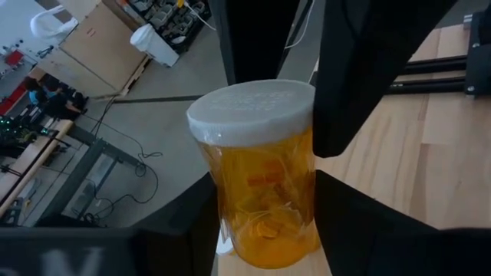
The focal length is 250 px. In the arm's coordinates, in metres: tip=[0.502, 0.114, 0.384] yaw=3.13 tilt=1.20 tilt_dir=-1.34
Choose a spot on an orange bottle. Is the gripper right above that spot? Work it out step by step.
Orange bottle: pixel (261, 180)
Where the gripper would land: (270, 183)
Offset right in the image: about 0.010 m, ignoring height (the point only appears left of the landing spot because of the viewpoint)
Offset up in the image: about -0.019 m
Image right, in the arm's axes = (cos(yaw), sin(yaw)) = (cos(3.13), sin(3.13)) = (-1.000, 0.012)
Image up, in the arm's axes = (-sin(yaw), cos(yaw)) = (-0.012, -1.000)
Move = offset right * image right + offset up * image up = 0.010 * (-1.000, 0.012) + (-0.019) * (-0.012, -1.000) = (-0.010, 0.019) m
Target = tip + move = (0.502, 0.114) + (-0.010, 0.019) = (0.492, 0.133) m
Distance to move = sqrt((-0.010)^2 + 0.019^2) = 0.021 m
Lined up (within 0.02 m)? 0.021 >= 0.02, so no
